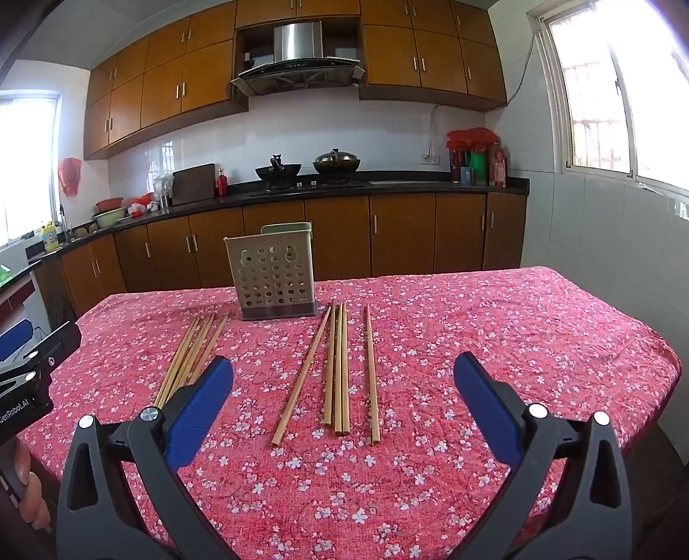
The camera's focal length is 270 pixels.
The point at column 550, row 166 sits 47.2 in from the camera.
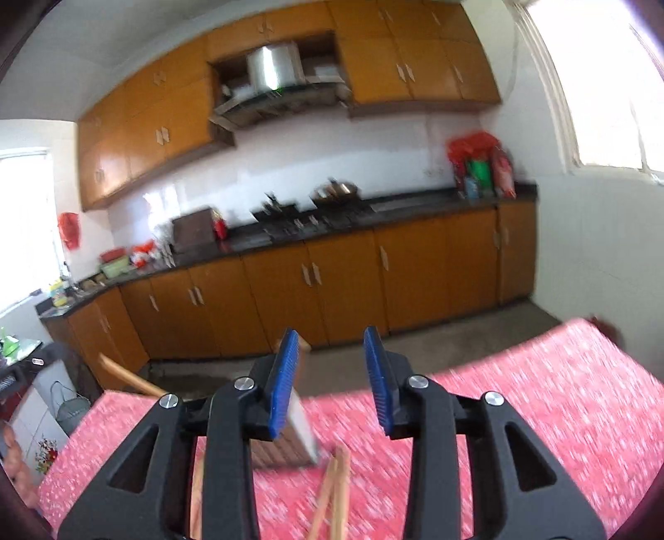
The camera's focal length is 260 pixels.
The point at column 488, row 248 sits 53.5 in from the camera.
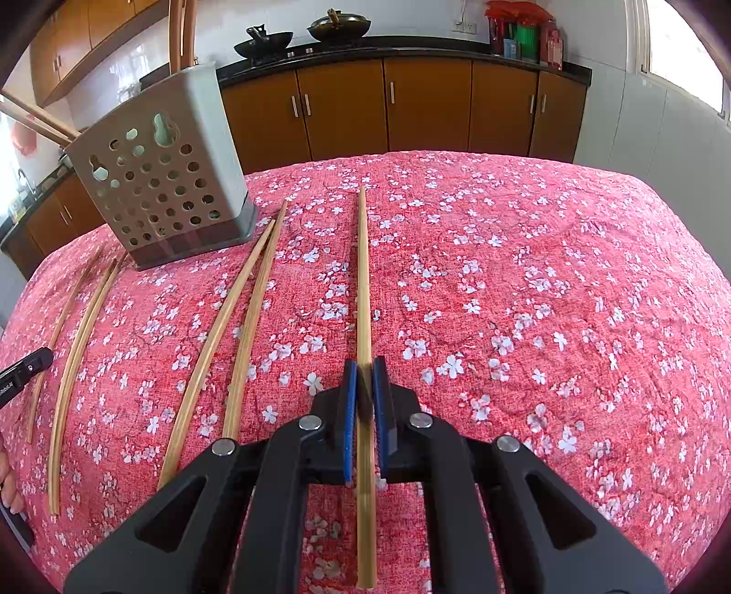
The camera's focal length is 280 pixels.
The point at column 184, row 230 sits 7.3 in from the camera.
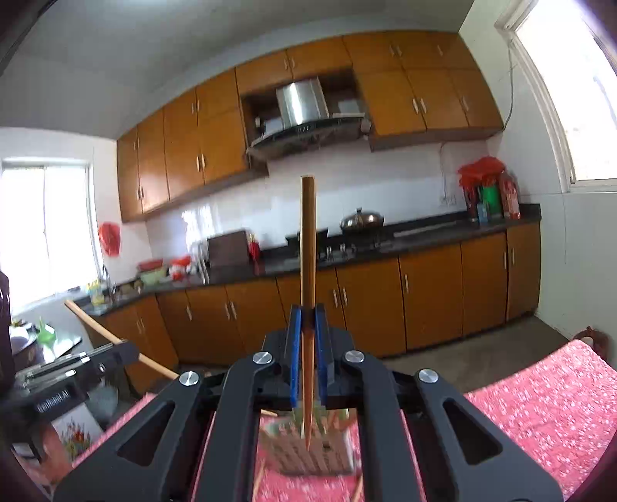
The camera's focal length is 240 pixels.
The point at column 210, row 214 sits 83.7 in from the camera.
